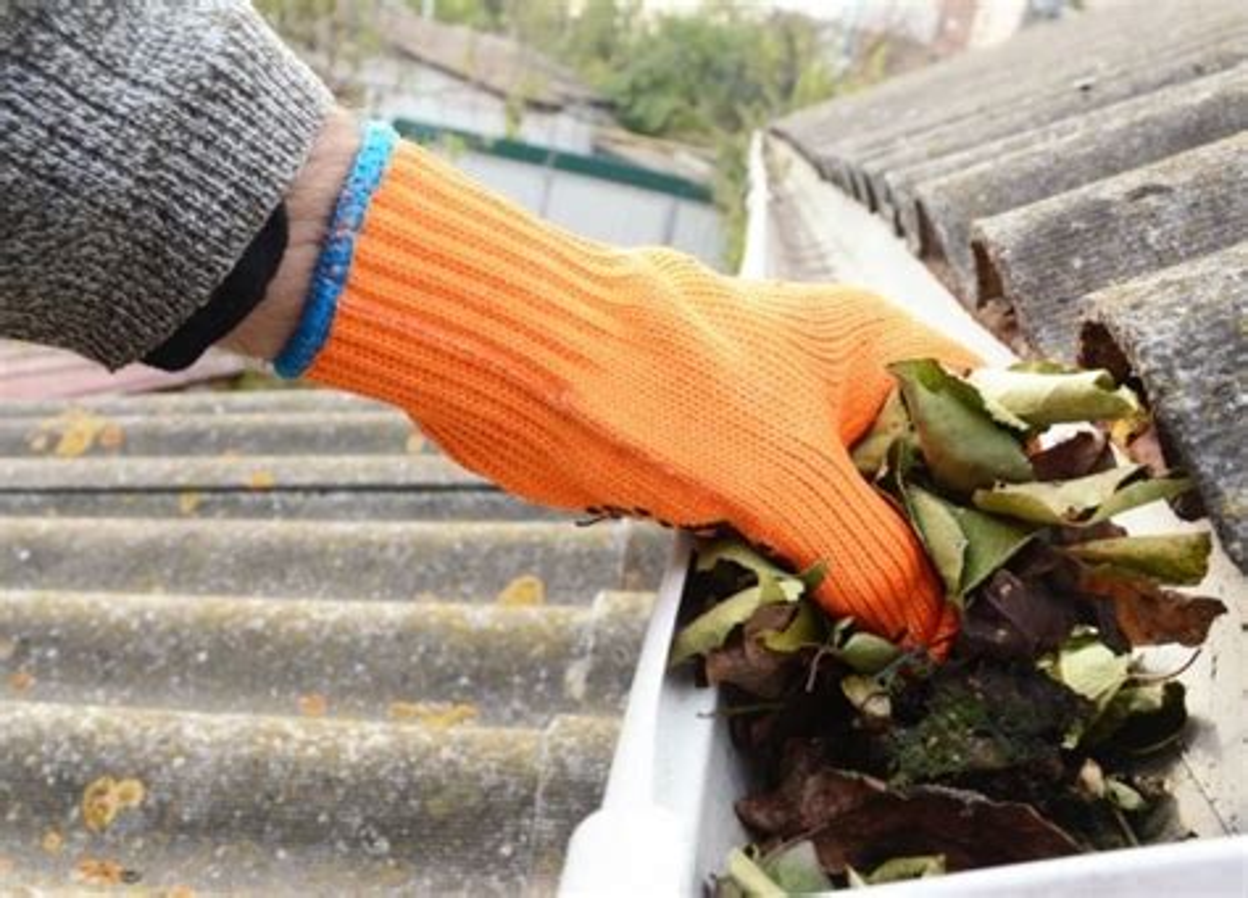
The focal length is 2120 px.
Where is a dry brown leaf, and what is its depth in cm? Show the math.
Location: (1154, 609)
Edges: (1080, 585), (1207, 628)
Size in the image = √((1207 - 1080)² + (628 - 585)²) = 134 px
Real size ≈ 3.8 cm
Depth = focal length × real size / size in the image = 2120 × 3.8 / 134 = 60.1 cm
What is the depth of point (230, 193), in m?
0.649
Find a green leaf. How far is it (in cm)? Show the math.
Location: (1054, 396)
Edges: (970, 383), (1138, 404)
Size in the image = √((1138 - 970)² + (404 - 383)²) = 169 px
Real size ≈ 5.1 cm
Depth = focal length × real size / size in the image = 2120 × 5.1 / 169 = 64.0 cm
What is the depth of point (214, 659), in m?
0.979
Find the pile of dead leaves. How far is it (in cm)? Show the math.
Location: (1004, 672)
Edges: (772, 894), (1146, 414)
Size in the image = √((1146 - 772)² + (894 - 414)²) = 609 px
Real size ≈ 17.8 cm
Depth = focal length × real size / size in the image = 2120 × 17.8 / 609 = 62.0 cm
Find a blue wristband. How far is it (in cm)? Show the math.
Location: (338, 251)
Edges: (290, 377), (385, 125)
Size in the image = √((385 - 290)² + (377 - 125)²) = 269 px
Real size ≈ 8.5 cm
Depth = focal length × real size / size in the image = 2120 × 8.5 / 269 = 67.0 cm
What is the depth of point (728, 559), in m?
0.690
